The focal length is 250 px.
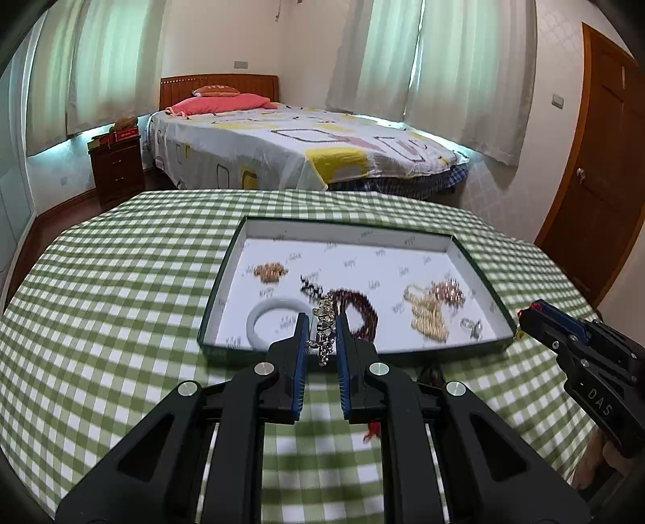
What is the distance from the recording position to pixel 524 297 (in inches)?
12.37

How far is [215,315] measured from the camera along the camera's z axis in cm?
20.9

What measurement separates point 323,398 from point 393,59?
2032 millimetres

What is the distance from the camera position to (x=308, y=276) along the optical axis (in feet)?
0.963

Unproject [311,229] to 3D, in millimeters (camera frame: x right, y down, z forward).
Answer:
(-16, -42, 344)

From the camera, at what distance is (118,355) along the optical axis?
16.5cm

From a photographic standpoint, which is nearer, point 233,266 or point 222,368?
point 222,368

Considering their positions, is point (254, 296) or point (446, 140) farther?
point (446, 140)

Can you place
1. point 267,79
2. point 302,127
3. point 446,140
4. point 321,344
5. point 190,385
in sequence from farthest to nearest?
1. point 267,79
2. point 446,140
3. point 302,127
4. point 321,344
5. point 190,385

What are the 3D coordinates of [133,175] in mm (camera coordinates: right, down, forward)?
(-1493, -668, 1448)

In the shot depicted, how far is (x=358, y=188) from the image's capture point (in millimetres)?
673

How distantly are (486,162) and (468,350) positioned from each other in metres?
1.656

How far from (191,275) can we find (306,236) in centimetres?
16.5

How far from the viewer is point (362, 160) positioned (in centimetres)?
63.8

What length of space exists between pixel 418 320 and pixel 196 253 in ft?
0.949

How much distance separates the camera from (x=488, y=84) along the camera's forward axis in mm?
1012

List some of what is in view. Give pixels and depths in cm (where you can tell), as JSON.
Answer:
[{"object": "white box", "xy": [226, 274], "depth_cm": 25.5}, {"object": "silver chain", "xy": [323, 323]}, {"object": "white bangle", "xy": [266, 314]}, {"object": "nightstand", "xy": [116, 166]}, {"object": "wooden door", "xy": [604, 161]}, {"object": "bed", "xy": [282, 137]}]

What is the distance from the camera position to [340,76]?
1.707m
